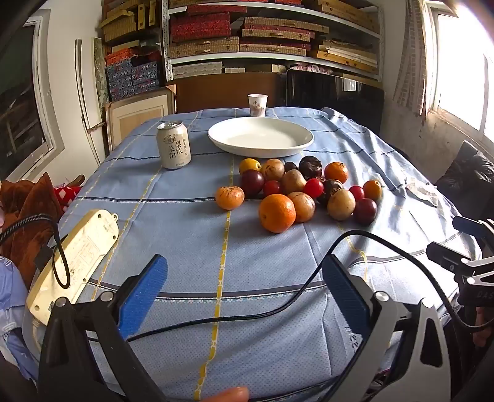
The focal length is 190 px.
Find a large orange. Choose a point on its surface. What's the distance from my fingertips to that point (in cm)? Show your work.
Where the fingertips would meet: at (244, 253), depth ~ 13.1 cm
Large orange: at (276, 213), depth ~ 21.9 cm
Ahead = object depth - fingertip depth = 21.9 - 13.1 = 8.8 cm
Right of the fingertips ~ 3.8 cm
Down from the fingertips ~ -2.4 cm
Straight-line distance = sqrt(ahead**2 + right**2 + down**2) = sqrt(8.8**2 + 3.8**2 + (-2.4)**2) = 9.9 cm
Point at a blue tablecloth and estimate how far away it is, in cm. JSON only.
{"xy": [191, 235], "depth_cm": 23.6}
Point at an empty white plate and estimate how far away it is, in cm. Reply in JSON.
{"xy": [261, 135], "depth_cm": 49.2}
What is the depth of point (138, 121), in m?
1.252
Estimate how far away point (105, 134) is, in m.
1.275
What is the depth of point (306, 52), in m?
1.128
